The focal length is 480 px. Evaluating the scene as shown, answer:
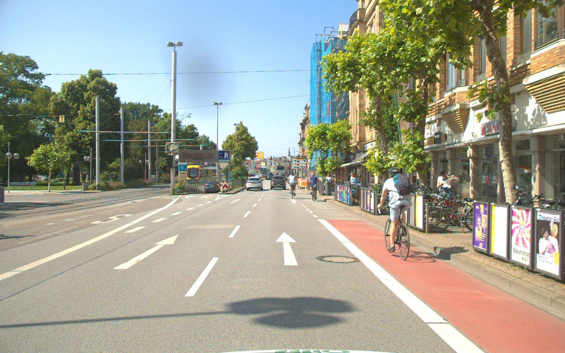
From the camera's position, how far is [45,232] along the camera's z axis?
48.8ft

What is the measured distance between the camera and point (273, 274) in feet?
25.2

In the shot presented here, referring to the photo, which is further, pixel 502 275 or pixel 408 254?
pixel 408 254

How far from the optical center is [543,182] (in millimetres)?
15271

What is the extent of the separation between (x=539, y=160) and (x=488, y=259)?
26.9ft

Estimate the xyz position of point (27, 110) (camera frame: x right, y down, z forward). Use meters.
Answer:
(-38.57, -8.99, 70.63)

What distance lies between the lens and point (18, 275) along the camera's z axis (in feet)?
27.0

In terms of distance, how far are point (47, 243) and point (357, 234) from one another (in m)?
8.40

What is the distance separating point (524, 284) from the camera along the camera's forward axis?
6805 mm

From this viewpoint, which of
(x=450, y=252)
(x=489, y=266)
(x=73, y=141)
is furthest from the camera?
(x=73, y=141)

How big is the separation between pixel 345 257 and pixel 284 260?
131 centimetres

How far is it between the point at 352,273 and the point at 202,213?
46.7 feet

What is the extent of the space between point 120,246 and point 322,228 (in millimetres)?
6108

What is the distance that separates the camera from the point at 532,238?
24.5ft

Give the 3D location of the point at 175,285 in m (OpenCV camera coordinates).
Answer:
(-1.66, 1.58, 7.06)

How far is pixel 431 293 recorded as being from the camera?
6.58 meters

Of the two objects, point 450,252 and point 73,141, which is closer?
point 450,252

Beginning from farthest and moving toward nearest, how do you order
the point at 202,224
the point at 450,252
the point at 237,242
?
the point at 202,224 > the point at 237,242 > the point at 450,252

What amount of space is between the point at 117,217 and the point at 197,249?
10694 millimetres

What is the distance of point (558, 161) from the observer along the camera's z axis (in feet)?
50.4

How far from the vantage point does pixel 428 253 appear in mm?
10403

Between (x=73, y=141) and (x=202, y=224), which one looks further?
(x=73, y=141)

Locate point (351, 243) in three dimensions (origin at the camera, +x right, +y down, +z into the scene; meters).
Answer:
(1.58, 1.63, 11.62)
